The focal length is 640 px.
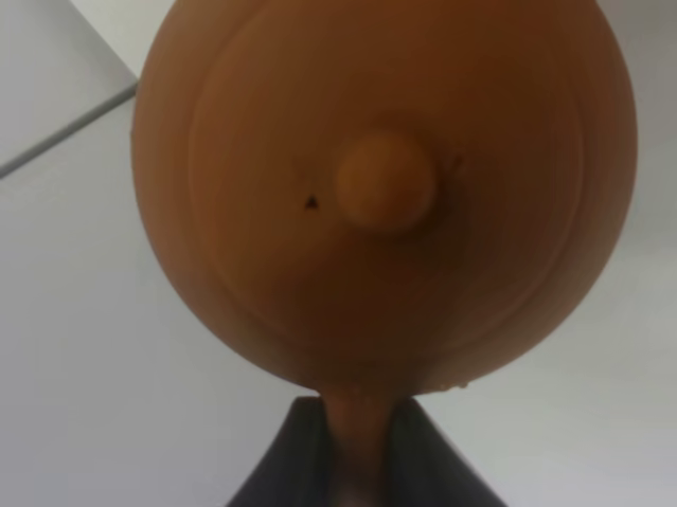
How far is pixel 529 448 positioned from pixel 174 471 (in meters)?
0.174

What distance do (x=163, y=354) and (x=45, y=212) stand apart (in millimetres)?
90

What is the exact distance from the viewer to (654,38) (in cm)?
15.2

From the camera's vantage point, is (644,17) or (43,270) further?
(43,270)

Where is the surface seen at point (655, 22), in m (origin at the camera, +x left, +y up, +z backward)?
(-0.073, 0.053, -0.149)

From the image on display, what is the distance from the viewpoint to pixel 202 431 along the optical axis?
325 mm

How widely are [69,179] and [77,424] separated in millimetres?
121

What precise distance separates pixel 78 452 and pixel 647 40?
0.306 m

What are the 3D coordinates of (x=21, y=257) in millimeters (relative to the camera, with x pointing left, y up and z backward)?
(156, -2, -319)

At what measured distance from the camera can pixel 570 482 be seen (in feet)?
0.904

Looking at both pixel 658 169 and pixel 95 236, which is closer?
pixel 658 169

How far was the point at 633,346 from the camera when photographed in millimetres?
226

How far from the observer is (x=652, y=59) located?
6.16 inches

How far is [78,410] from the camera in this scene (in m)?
0.320

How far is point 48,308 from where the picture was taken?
318 millimetres

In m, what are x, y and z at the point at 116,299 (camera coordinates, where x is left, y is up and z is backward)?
(0.109, -0.022, -0.316)

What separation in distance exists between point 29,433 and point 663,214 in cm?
30.2

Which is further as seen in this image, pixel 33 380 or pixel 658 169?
pixel 33 380

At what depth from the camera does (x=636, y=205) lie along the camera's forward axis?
7.43 inches

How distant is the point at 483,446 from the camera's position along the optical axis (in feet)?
0.950

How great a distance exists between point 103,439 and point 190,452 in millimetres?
43
